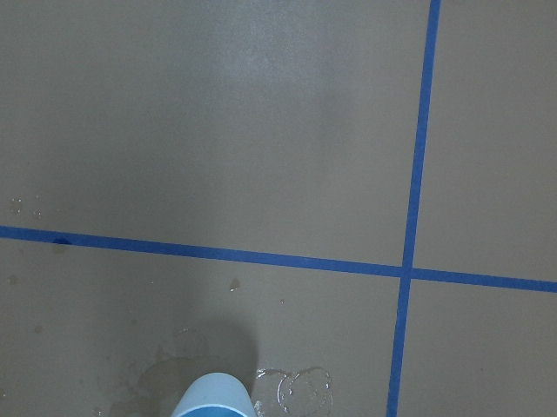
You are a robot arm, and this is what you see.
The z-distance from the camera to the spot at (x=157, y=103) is 0.35 m.
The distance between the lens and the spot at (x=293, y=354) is 0.36 m.
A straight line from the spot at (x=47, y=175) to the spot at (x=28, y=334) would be 0.13 m long.
